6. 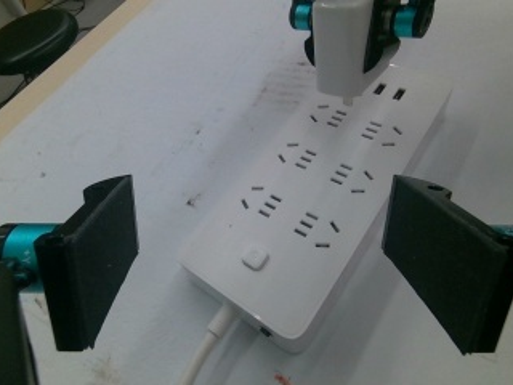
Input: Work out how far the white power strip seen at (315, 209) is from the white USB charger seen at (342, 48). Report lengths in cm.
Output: 8.9 centimetres
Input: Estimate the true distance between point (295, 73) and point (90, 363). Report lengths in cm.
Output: 29.0 centimetres
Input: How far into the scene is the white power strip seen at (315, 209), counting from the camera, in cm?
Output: 21.0 centimetres
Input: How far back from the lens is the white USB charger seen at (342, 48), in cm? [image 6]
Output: 18.1 centimetres
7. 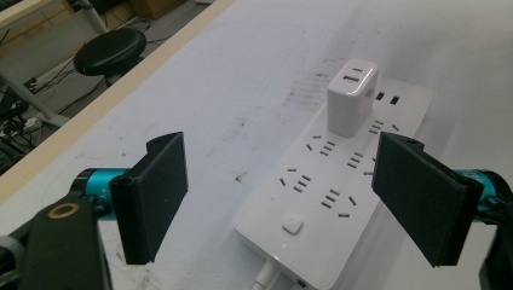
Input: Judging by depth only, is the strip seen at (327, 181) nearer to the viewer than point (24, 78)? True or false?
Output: true
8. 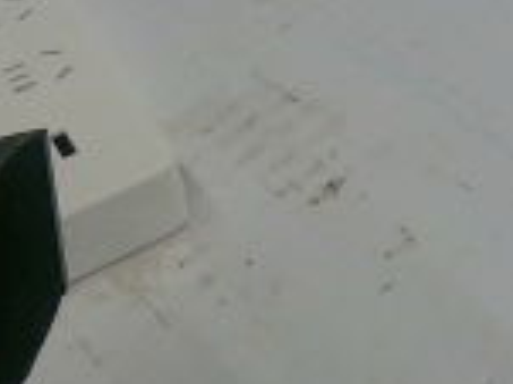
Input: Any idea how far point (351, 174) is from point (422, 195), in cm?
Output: 2.6 centimetres
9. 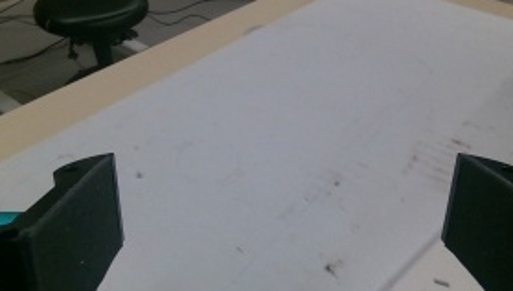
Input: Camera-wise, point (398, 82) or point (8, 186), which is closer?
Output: point (8, 186)
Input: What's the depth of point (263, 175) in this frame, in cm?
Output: 30.7 centimetres
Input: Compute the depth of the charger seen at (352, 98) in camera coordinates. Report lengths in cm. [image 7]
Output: 20.7 centimetres
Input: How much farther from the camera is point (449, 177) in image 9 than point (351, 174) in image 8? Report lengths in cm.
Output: 5.4 centimetres
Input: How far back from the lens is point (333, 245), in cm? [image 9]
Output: 26.0 centimetres
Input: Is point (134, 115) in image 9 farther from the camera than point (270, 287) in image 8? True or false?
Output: true
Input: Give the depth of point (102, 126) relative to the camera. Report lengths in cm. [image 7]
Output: 36.3 centimetres
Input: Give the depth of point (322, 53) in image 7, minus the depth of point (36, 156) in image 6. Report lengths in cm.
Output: 5.3 centimetres
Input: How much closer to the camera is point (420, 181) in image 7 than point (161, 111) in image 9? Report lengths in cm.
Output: 28.4 centimetres
